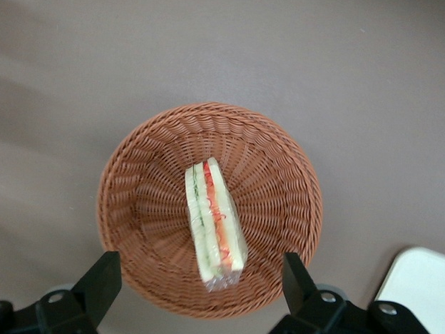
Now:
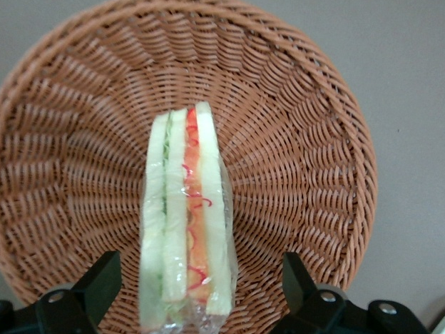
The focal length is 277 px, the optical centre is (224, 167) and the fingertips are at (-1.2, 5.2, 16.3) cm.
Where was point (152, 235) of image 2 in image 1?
[199, 238]
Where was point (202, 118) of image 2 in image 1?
[213, 168]
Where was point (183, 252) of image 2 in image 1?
[216, 243]
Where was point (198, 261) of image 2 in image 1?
[224, 246]
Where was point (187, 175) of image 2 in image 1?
[210, 203]
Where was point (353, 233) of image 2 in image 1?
[310, 234]
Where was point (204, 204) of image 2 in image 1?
[222, 218]
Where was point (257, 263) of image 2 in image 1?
[262, 245]
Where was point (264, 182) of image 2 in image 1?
[256, 195]
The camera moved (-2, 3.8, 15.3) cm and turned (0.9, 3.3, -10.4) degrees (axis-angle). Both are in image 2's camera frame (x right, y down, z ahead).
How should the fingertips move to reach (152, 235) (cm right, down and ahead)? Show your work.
Same point in image 1: (199, 238)
Lens distortion: small
Without the rotation = (199, 238) rotated by (-0.9, -3.3, 10.4) degrees = (170, 236)
Parallax in x = 170 − 152 = 18 px
Pixels from centre = 170 − 224 = -54 px
Depth = (focal length × move right − pixels from centre × move ahead) / parallax = (277 × (-2) − (-54) × 15.3) / 18 = (-554 − (-826.2)) / 18 = 272.2 / 18 = 15.1 cm
Right of the camera = (x − centre x) × depth / focal length = (152 − 224) × 15.1 / 277 = -3.9 cm
Down from the camera = (y − centre y) × depth / focal length = (235 − 167) × 15.1 / 277 = 3.7 cm
From the fingertips = (right, down, depth) − fingertips = (-3.9, 3.7, 15.1) − (-1.2, 5.2, 16.3) = (-2.7, -1.5, -1.2) cm
Between the fingers? maybe
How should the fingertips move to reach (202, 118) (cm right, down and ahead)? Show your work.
Same point in image 1: (213, 168)
Lens distortion: small
Without the rotation = (213, 168) rotated by (-0.9, -3.3, 10.4) degrees = (197, 169)
Parallax in y = 169 − 118 = 51 px
Pixels from centre = 169 − 167 = 2 px
Depth = (focal length × move down − pixels from centre × move ahead) / parallax = (277 × 3.8 − 2 × 15.3) / 51 = (1052.6 − 30.6) / 51 = 1022 / 51 = 20.0 cm
Right of the camera = (x − centre x) × depth / focal length = (202 − 224) × 20.0 / 277 = -1.6 cm
Down from the camera = (y − centre y) × depth / focal length = (118 − 167) × 20.0 / 277 = -3.5 cm
From the fingertips = (right, down, depth) − fingertips = (-1.6, -3.5, 20.0) − (-1.2, 5.2, 16.3) = (-0.4, -8.7, 3.7) cm
Between the fingers? no
